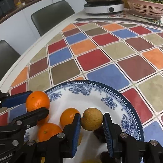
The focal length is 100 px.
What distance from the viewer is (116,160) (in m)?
0.094

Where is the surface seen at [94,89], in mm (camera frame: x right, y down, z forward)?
(22, 14, 182)

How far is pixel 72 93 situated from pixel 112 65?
0.362 feet

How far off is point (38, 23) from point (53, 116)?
67.8 cm

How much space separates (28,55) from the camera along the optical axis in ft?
1.255

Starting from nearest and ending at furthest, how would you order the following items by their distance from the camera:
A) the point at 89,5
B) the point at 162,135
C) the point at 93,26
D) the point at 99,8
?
the point at 162,135
the point at 93,26
the point at 99,8
the point at 89,5

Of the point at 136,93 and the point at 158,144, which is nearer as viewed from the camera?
the point at 158,144

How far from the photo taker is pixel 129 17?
1.320ft

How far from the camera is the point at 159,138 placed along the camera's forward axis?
10.6 cm

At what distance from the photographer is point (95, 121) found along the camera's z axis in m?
0.105

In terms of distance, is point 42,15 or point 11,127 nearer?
point 11,127

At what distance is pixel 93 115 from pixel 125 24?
1.307 feet

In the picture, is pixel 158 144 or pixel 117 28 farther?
pixel 117 28

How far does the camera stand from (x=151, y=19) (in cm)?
36.6

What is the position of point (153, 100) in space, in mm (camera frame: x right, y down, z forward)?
(127, 32, 148)

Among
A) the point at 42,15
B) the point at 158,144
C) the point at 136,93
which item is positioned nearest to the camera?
the point at 158,144

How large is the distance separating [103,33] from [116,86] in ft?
0.742

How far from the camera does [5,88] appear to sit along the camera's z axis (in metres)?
0.291

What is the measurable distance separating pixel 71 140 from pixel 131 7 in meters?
0.605

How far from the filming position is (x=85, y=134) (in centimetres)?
14.5

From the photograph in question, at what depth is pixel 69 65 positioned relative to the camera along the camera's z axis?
0.851ft

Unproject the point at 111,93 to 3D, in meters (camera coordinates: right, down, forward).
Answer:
(0.049, 0.020, 0.166)

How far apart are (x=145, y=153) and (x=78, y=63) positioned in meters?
0.233
